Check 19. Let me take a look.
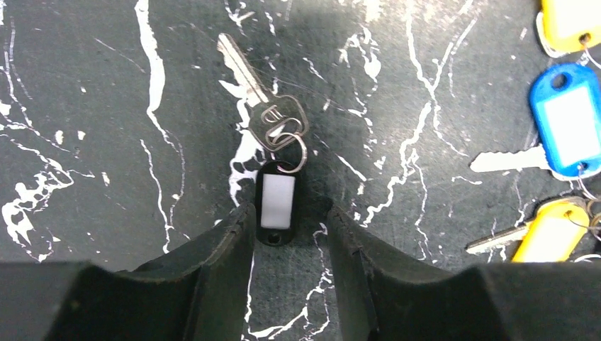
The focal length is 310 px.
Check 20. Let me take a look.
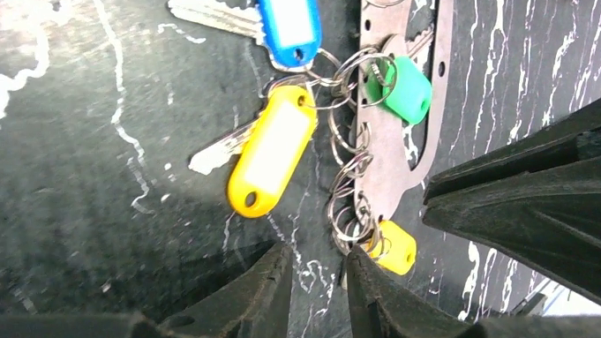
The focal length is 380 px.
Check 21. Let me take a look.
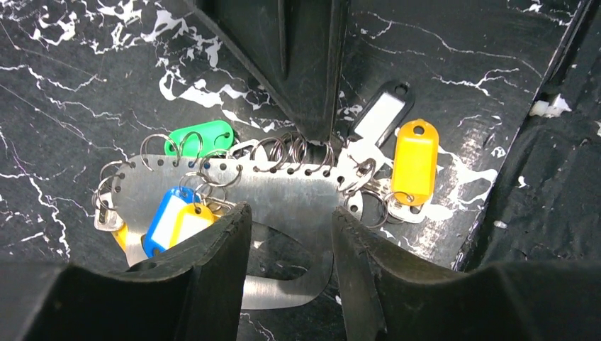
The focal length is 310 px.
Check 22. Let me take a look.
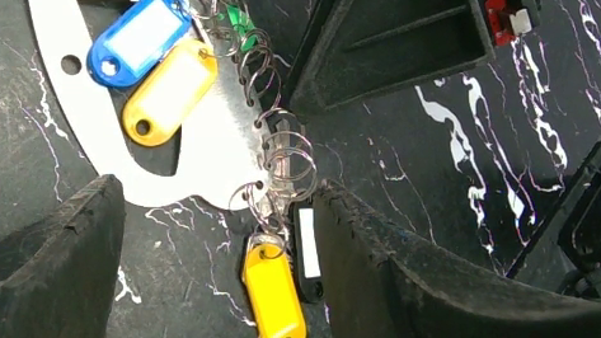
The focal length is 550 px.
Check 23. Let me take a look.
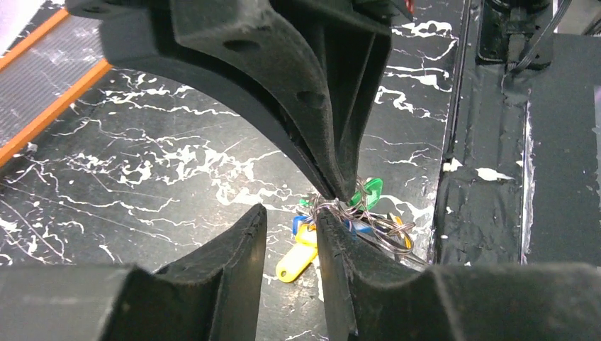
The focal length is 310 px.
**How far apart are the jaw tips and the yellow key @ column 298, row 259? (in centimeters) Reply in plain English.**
The yellow key @ column 298, row 259 lies roughly 14.2 centimeters from the fingertips.

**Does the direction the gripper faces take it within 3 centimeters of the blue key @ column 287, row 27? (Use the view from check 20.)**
No.

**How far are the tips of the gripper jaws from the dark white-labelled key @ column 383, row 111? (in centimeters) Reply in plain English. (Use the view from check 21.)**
The gap between the jaw tips and the dark white-labelled key @ column 383, row 111 is about 8.2 centimeters.

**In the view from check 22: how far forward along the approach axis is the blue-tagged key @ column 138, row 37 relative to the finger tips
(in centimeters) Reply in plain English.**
The approach-axis offset between the TCP and the blue-tagged key @ column 138, row 37 is 7.7 centimeters.

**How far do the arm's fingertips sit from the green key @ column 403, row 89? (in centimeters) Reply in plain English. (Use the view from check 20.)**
Straight-line range from the fingertips to the green key @ column 403, row 89: 8.3 centimeters.

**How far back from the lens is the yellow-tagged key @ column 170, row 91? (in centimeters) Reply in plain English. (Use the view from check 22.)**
The yellow-tagged key @ column 170, row 91 lies at roughly 21.4 centimeters from the camera.

